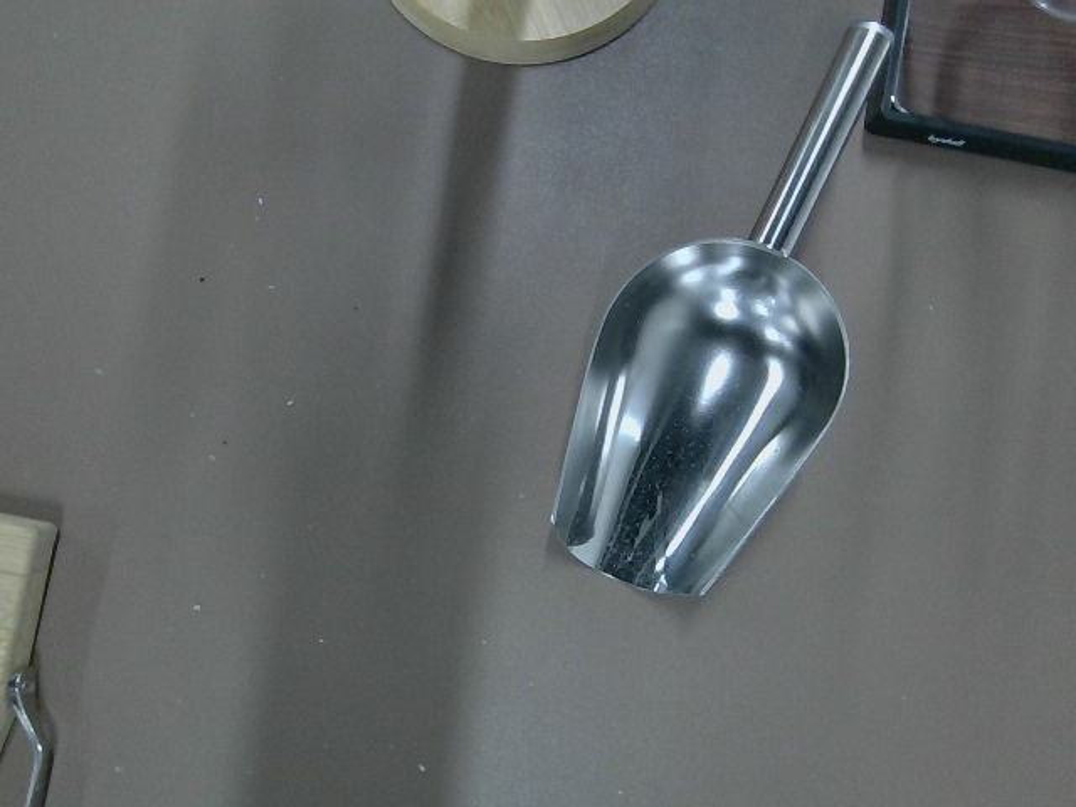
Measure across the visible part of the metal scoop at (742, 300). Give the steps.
True size ≈ 8.3 cm
Edges: (673, 252), (846, 373)
Size in the image = √((846 − 673)² + (373 − 252)²) = 211 px
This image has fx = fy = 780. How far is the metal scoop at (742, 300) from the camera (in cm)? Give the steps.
Depth = focal length × true size / size in the image = 780 × 8.3 / 211 = 30.7 cm
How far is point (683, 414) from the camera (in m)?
0.32
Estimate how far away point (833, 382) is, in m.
0.31
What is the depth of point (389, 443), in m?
0.34
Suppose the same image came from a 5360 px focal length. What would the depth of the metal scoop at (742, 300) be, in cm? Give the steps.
Depth = focal length × true size / size in the image = 5360 × 8.3 / 211 = 210.8 cm
